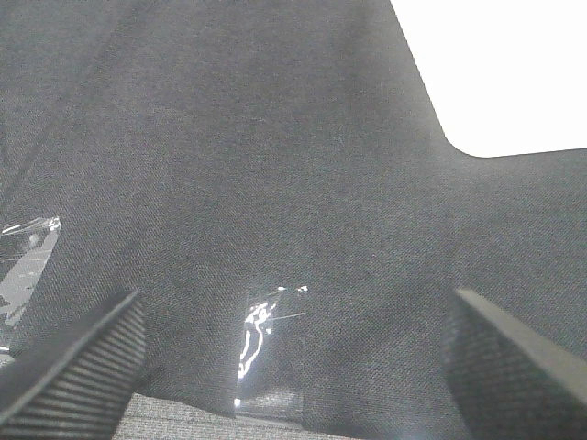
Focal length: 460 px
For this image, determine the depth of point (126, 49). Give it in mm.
499
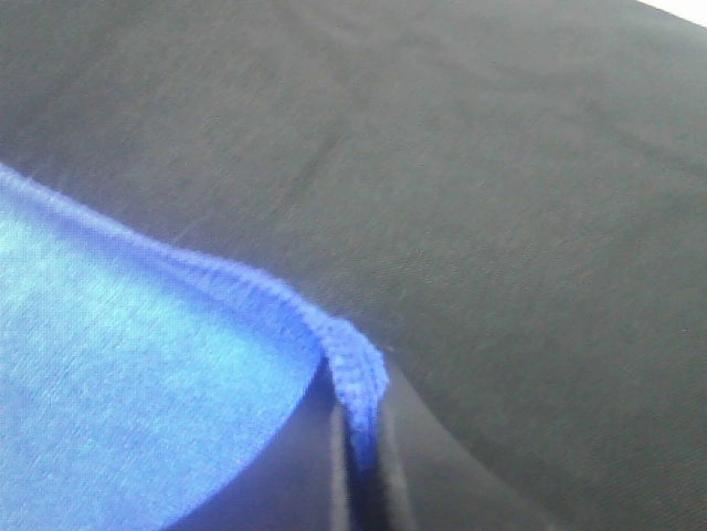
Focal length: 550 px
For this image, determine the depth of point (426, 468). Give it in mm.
74
